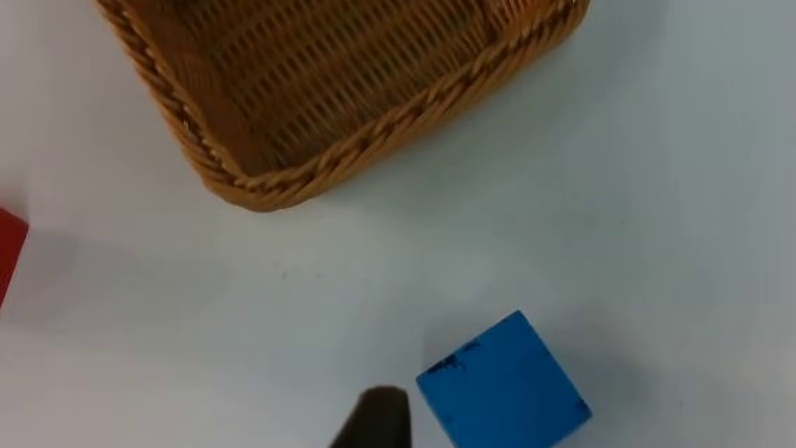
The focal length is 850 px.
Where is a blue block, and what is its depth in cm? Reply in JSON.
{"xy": [500, 395], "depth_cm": 32.7}
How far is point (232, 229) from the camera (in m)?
0.406
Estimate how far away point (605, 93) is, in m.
0.423
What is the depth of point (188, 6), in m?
0.432
